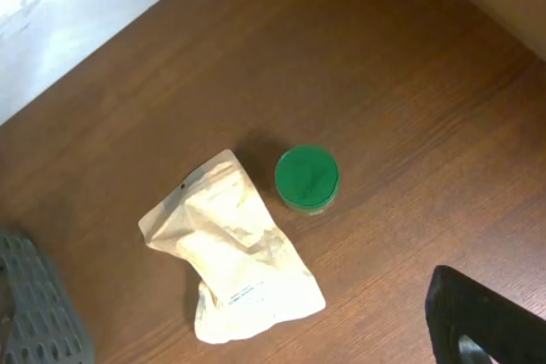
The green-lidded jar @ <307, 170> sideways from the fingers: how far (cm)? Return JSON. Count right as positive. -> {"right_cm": 8.5}
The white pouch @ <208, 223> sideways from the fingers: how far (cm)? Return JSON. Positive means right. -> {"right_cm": -1.9}
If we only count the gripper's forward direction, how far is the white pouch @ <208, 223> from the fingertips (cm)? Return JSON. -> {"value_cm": 31.6}
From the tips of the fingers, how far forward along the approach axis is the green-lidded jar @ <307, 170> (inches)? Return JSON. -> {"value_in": 11.6}
